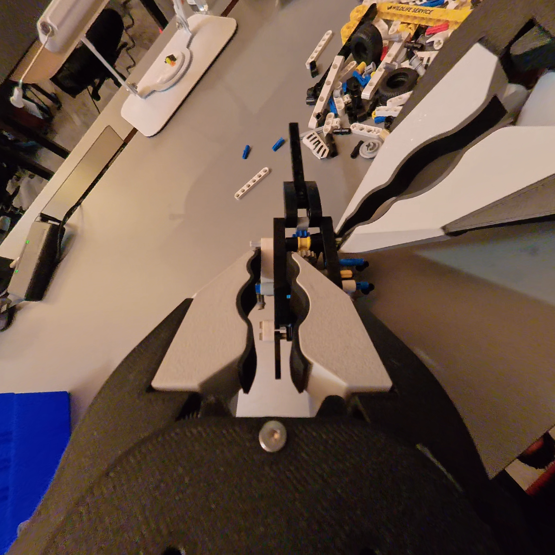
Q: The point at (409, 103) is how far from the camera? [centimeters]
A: 11.3cm
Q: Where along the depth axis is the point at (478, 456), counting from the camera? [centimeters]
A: 5.1cm
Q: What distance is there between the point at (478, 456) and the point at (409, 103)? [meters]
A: 0.140m
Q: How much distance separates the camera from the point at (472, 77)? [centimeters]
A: 9.3cm
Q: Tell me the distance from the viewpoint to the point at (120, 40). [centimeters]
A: 144.1cm
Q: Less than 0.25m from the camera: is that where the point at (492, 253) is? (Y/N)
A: Y
